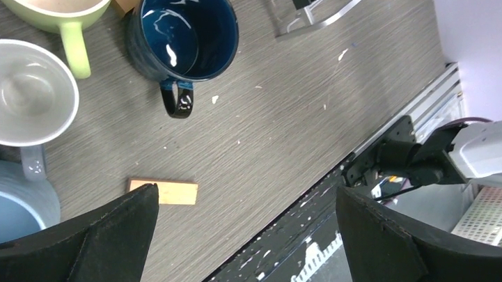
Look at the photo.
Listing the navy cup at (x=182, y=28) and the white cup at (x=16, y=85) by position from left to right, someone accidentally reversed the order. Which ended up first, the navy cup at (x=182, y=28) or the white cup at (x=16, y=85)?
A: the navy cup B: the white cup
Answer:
A
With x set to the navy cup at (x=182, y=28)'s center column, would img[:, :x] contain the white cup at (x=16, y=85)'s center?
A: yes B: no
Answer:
A
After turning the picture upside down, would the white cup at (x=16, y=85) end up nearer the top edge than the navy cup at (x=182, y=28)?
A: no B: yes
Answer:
B
